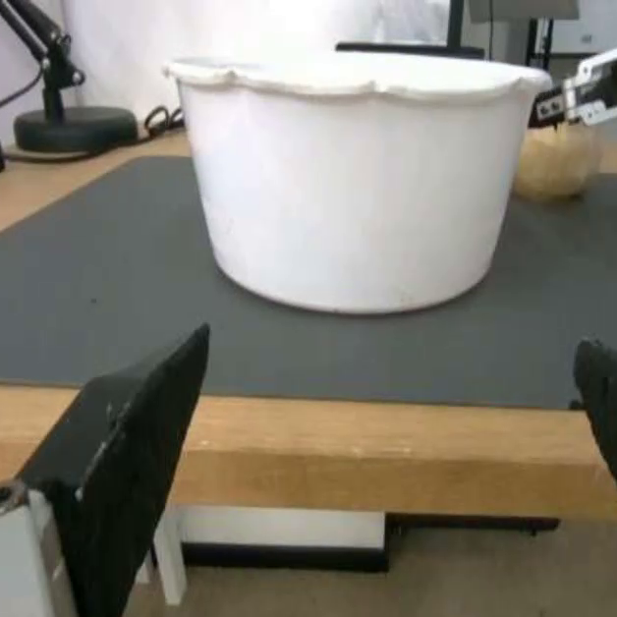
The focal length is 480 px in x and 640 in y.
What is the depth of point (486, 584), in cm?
110.5
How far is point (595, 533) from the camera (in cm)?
122.2
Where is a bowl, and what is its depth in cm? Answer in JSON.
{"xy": [355, 178], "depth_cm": 23.5}
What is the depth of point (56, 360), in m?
0.237
